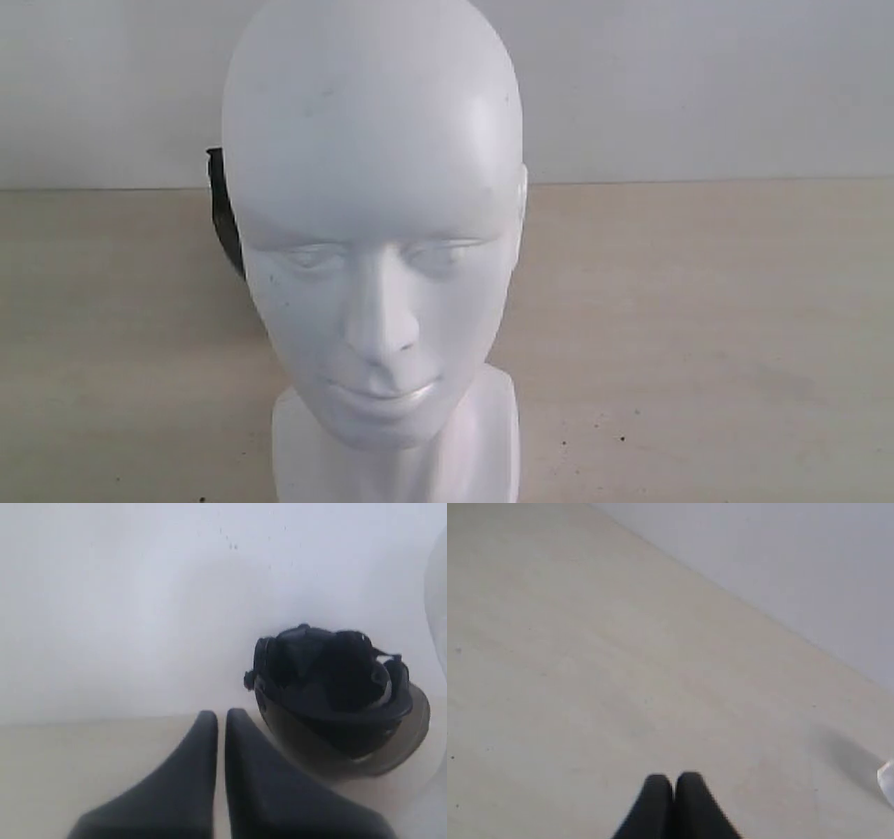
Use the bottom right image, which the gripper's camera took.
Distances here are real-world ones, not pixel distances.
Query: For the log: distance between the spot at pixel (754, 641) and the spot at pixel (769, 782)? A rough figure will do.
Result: About 228 millimeters.
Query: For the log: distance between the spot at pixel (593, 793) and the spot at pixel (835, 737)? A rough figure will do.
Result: About 314 millimeters.
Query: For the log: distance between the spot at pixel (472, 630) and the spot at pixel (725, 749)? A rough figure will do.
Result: About 225 millimeters.
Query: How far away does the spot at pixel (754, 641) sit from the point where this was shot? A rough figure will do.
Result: About 622 millimeters.
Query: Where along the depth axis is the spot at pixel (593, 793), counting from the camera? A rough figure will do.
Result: About 334 millimeters.
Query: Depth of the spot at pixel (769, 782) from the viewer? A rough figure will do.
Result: About 436 millimeters.
